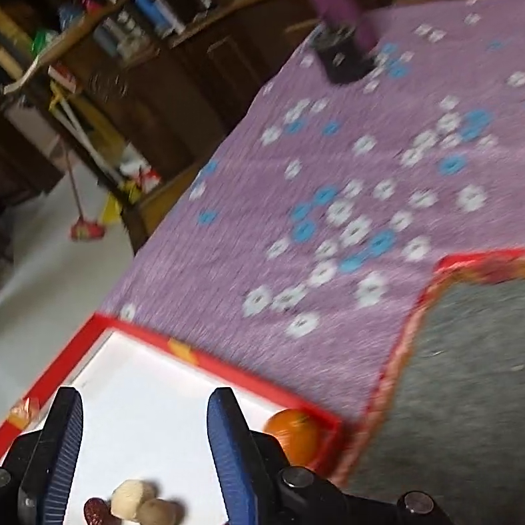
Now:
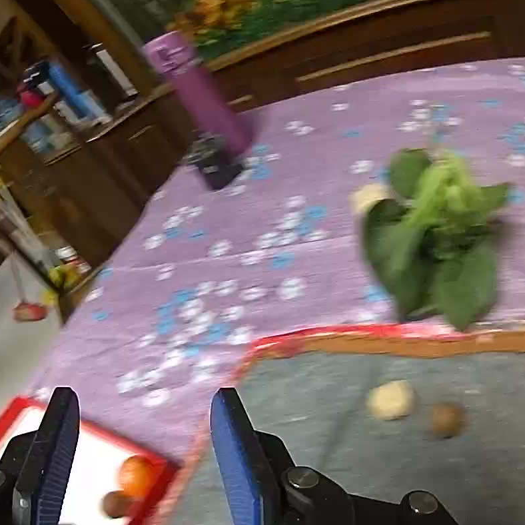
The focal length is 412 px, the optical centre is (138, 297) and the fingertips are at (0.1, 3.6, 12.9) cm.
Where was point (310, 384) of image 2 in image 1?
out of view
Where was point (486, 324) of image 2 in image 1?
out of view
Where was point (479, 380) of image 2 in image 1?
out of view
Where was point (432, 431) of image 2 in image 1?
out of view
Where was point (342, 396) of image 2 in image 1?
out of view
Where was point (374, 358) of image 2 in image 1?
out of view
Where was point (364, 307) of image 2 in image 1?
out of view
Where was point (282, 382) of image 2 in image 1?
[491, 315]
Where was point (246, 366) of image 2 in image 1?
[434, 290]
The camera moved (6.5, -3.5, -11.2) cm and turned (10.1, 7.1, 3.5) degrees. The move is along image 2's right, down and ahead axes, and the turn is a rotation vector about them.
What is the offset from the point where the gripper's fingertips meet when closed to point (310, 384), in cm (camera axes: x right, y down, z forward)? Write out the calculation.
In image 1: out of view, so can't triangulate
Depth ~ 27.9 cm
Right of the camera ~ 12.6 cm
Down from the camera ~ 6.4 cm
From the fingertips = (right, down, depth) - fingertips = (12.6, 6.4, 27.9) - (0.1, 3.6, 12.9) = (12.5, 2.8, 15.0) cm
Between the fingers? no
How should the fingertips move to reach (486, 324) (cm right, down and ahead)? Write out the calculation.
In image 1: out of view, so can't triangulate
Depth ~ 20.6 cm
Right of the camera ~ 23.9 cm
Down from the camera ~ 1.8 cm
From the fingertips = (right, down, depth) - fingertips = (23.9, 1.8, 20.6) - (0.1, 3.6, 12.9) = (23.8, -1.8, 7.7) cm
Between the fingers? no
